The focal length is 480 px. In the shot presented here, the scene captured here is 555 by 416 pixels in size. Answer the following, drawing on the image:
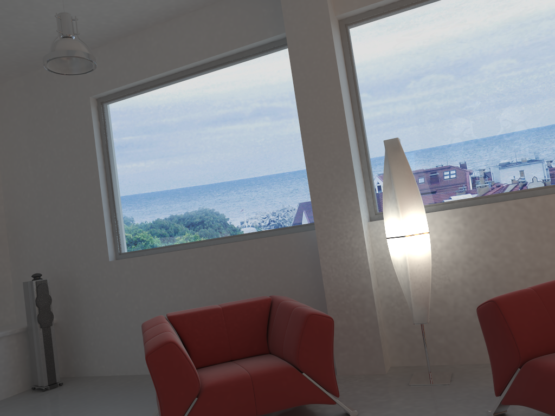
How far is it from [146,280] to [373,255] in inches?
92.6

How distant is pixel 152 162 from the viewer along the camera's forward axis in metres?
5.06

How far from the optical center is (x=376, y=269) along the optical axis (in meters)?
4.00

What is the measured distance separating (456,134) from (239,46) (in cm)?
212

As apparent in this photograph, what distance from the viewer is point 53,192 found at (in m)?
5.43

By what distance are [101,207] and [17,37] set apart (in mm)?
1858

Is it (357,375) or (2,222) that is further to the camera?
(2,222)

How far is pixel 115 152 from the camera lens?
5.26 meters

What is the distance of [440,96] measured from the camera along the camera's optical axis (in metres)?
3.93

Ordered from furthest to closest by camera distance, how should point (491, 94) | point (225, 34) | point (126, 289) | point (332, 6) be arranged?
point (126, 289)
point (225, 34)
point (332, 6)
point (491, 94)

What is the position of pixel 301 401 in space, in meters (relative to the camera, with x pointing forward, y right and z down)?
(2.87, 0.14, 1.16)

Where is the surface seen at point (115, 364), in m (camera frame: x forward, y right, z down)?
(5.07, -1.71, 1.65)

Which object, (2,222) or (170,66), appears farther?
(2,222)

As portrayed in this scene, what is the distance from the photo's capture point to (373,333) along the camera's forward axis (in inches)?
150

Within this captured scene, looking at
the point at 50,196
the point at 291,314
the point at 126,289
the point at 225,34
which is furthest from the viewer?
the point at 50,196

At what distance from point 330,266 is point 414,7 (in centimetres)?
227

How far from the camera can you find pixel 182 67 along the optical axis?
189 inches

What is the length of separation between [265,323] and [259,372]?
27.0 inches

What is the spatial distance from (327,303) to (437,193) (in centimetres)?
127

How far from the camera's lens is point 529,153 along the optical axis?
3677 mm

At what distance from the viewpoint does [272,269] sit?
14.3 feet

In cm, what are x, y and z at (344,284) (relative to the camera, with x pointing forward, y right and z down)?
(390, 55, 62)

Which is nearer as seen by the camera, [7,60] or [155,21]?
[155,21]
